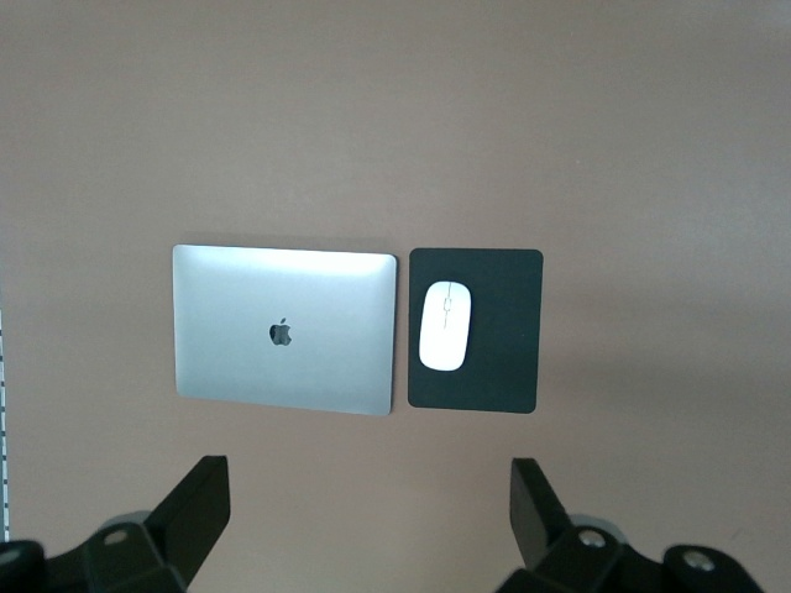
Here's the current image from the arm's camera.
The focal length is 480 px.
How far is the white mouse at (x=449, y=303) from my fingertips? Give it in mm. Just the number.
443
